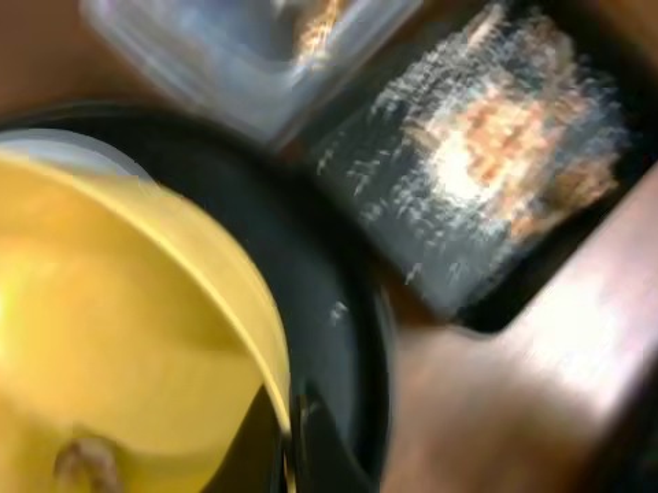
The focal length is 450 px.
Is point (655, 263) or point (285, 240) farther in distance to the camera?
point (655, 263)

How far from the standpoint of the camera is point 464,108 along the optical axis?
0.366 metres

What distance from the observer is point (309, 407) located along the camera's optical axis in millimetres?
79

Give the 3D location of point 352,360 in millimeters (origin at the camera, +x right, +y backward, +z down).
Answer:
(15, -302, 77)

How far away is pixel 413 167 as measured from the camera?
0.345m

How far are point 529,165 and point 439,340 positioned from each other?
0.524ft

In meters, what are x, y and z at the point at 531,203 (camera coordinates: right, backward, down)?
(0.156, -0.358, -0.034)

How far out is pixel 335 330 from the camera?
0.304 m

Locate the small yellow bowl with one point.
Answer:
(59, 315)

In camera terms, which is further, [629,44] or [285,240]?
[629,44]

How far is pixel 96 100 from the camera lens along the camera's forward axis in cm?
28.8

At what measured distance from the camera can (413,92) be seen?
0.361m

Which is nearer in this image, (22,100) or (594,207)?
(22,100)

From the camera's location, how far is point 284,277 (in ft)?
1.004

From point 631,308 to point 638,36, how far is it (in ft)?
0.835

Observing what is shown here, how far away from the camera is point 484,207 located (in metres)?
0.350

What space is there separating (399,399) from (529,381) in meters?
0.098

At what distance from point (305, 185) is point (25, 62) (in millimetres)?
224
